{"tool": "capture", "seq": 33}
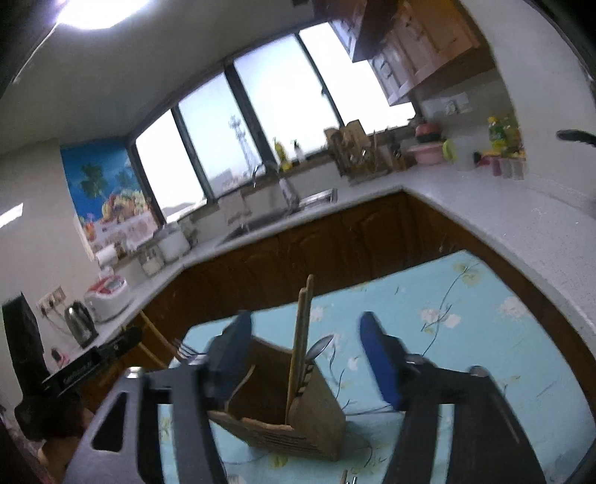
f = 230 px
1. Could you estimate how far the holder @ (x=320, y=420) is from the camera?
about 0.18 meters
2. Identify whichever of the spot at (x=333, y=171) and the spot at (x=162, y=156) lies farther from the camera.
the spot at (x=162, y=156)
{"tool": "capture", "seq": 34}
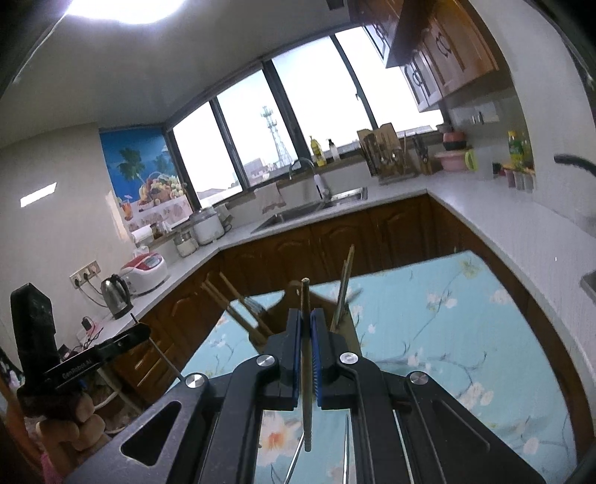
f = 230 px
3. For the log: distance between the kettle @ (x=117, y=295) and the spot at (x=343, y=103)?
about 2.12 meters
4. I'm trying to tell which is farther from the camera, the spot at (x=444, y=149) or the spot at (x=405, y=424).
the spot at (x=444, y=149)
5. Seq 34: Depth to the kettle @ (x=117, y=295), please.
about 0.94 meters
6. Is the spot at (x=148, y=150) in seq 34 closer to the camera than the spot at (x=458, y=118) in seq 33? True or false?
false
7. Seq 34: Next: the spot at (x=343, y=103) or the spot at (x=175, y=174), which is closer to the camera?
the spot at (x=343, y=103)
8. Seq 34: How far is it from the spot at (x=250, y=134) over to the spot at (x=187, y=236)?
about 1.10 meters
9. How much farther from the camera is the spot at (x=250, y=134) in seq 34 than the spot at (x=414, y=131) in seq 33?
0.57 meters
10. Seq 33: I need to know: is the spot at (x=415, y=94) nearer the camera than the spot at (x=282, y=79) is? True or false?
true
